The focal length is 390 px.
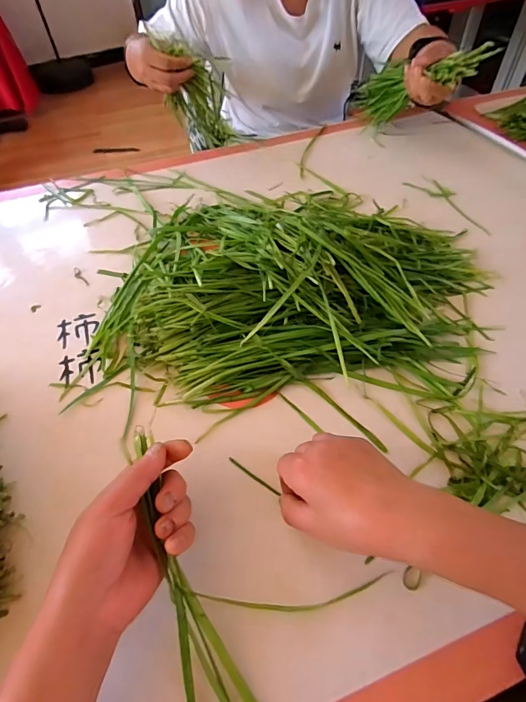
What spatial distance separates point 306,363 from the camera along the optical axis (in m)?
0.40

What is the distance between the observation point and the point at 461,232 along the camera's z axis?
53.1cm

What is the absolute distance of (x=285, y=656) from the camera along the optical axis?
27.3cm

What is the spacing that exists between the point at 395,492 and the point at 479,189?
545 mm

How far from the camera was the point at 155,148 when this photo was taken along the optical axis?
7.220 feet

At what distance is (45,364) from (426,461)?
400 millimetres

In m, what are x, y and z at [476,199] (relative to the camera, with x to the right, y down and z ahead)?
(0.322, -0.229, 0.584)

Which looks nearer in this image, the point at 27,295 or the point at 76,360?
the point at 76,360

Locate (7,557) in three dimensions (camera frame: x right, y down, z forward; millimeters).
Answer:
(-205, 165, 310)

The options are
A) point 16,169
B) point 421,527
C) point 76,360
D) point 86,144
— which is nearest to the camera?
point 421,527

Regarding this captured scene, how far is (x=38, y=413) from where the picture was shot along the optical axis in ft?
1.27

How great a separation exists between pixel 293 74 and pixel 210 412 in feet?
2.80

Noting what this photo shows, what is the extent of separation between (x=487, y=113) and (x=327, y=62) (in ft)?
1.21

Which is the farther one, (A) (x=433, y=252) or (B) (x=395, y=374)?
(A) (x=433, y=252)

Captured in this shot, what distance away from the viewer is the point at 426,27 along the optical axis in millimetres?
751

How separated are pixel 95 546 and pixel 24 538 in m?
0.13

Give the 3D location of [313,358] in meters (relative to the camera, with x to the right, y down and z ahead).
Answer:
(0.052, 0.008, 0.403)

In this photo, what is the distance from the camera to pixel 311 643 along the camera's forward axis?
277 mm

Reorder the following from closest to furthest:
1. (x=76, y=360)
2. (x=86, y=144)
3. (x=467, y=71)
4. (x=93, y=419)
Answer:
(x=93, y=419), (x=76, y=360), (x=467, y=71), (x=86, y=144)

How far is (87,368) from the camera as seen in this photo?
1.379 ft

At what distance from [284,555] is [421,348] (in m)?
0.24

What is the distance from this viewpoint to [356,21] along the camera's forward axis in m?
0.83
